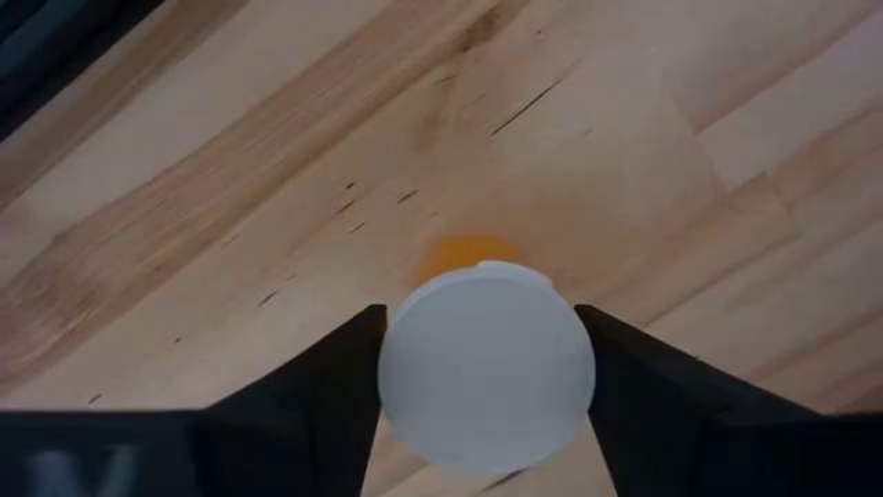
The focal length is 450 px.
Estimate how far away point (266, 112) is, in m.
0.144
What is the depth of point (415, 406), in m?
0.091
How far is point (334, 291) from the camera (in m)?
0.156
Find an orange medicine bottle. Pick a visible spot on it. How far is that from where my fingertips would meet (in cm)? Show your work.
Where the fingertips would meet: at (486, 331), depth ≈ 11.0 cm
Orange medicine bottle: at (486, 362), depth ≈ 8.9 cm
Ahead = object depth - fingertip depth = 8.9 - 11.0 = -2.1 cm
Right of the fingertips ≈ -0.2 cm
Down from the fingertips ≈ 0.3 cm
Total distance = sqrt(ahead^2 + right^2 + down^2) = sqrt((-2.1)^2 + (-0.2)^2 + 0.3^2) = 2.1 cm
